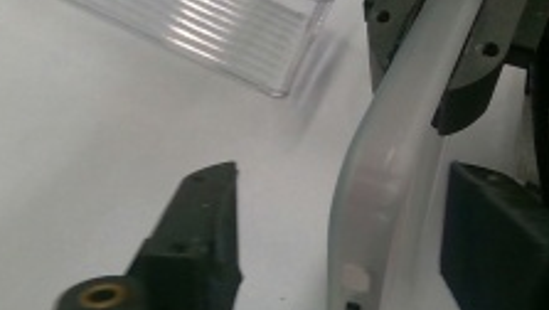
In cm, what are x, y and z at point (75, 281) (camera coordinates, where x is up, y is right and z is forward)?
(-5.3, -8.3, 22.2)

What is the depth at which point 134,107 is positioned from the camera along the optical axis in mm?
293

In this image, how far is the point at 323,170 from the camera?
304mm

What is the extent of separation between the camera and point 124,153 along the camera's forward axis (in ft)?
0.890

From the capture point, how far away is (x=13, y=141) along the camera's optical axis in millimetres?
258

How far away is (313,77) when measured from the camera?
35.4 cm

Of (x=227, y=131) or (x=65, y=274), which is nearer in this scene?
(x=65, y=274)

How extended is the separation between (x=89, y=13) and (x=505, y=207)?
301 millimetres

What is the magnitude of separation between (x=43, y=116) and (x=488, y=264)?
0.244 m

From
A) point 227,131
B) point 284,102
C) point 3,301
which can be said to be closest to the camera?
point 3,301

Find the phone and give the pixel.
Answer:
[382,188]

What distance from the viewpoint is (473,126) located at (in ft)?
1.221

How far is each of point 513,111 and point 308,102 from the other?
16.7 centimetres

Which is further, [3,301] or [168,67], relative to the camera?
[168,67]

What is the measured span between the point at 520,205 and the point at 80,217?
204 millimetres

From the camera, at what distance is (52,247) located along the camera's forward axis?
22.9 centimetres

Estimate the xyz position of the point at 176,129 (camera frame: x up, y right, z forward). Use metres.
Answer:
(0.013, -0.053, 0.291)

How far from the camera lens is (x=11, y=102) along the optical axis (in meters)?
0.272
